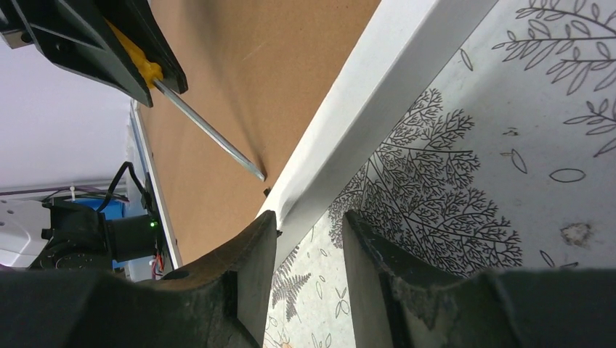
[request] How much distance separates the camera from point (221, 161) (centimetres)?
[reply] 22.4 centimetres
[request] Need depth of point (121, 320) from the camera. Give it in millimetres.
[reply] 35 millimetres
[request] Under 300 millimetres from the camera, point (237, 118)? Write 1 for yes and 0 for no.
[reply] 1
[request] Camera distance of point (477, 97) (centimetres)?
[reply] 10.1 centimetres
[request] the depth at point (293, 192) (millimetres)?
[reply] 144 millimetres
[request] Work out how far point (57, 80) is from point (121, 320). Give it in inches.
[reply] 26.8 inches
